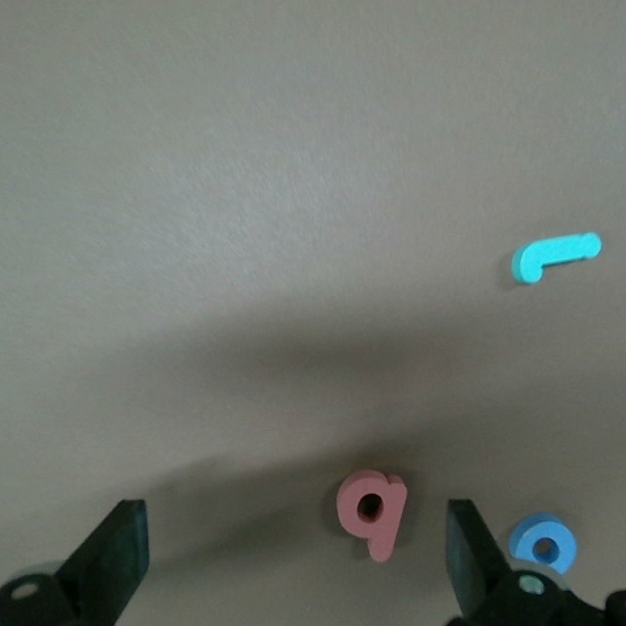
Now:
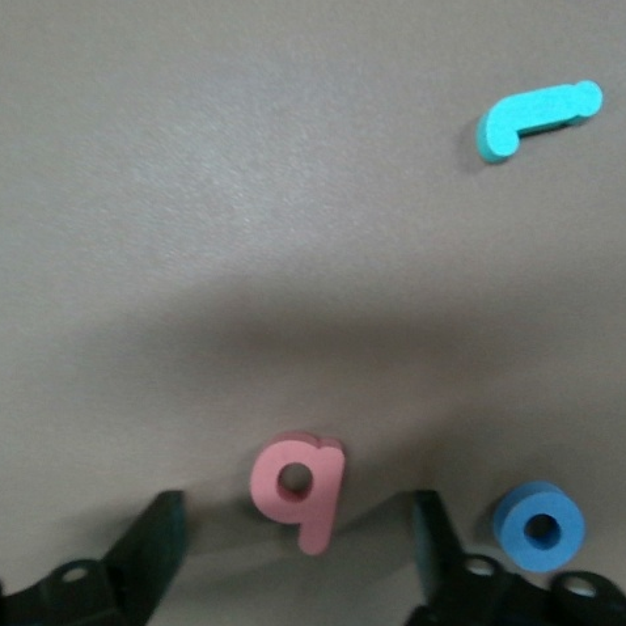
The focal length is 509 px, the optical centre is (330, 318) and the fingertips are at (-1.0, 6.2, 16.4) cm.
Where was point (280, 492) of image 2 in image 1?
[359, 514]
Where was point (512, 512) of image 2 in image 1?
[525, 535]
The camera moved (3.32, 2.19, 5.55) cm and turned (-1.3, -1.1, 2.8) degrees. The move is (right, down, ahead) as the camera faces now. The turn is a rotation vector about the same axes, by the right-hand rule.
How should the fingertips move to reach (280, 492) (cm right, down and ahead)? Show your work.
Match in image 1: (359, 514)
Lens distortion: small
With the camera's turn undone = (359, 514) rotated by (1.3, 1.1, -2.8) degrees = (378, 499)
Disparity in x = 378 - 280 = 98 px
Pixels from centre = 378 - 330 = 48 px
Depth = (focal length * move right - pixels from centre * move ahead) / disparity = (509 * 3.32 - 48 * 5.55) / 98 = (1689.88 - 266.4) / 98 = 1423.48 / 98 = 14.5 cm
Right of the camera = (x - centre x) * depth / focal length = (280 - 330) * 14.5 / 509 = -1.4 cm
Down from the camera = (y - centre y) * depth / focal length = (492 - 318) * 14.5 / 509 = 5.0 cm
Offset = (right, down, depth) - fingertips = (-1.4, 5.0, 14.5) - (-1.0, 6.2, 16.4) = (-0.4, -1.2, -1.9) cm
Would the fingertips close on that exact spot? maybe
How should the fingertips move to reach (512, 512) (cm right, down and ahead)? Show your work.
Match in image 1: (525, 535)
Lens distortion: small
With the camera's turn undone = (525, 535) rotated by (1.3, 1.1, -2.8) degrees = (545, 513)
Disparity in x = 545 - 512 = 33 px
Pixels from centre = 545 - 330 = 215 px
Depth = (focal length * move right - pixels from centre * move ahead) / disparity = (509 * 3.32 - 215 * 5.55) / 33 = (1689.88 - 1193.25) / 33 = 496.63 / 33 = 15.0 cm
Right of the camera = (x - centre x) * depth / focal length = (512 - 330) * 15.0 / 509 = 5.4 cm
Down from the camera = (y - centre y) * depth / focal length = (512 - 318) * 15.0 / 509 = 5.7 cm
Offset = (right, down, depth) - fingertips = (5.4, 5.7, 15.0) - (-1.0, 6.2, 16.4) = (6.4, -0.5, -1.4) cm
Would the fingertips close on that exact spot? no
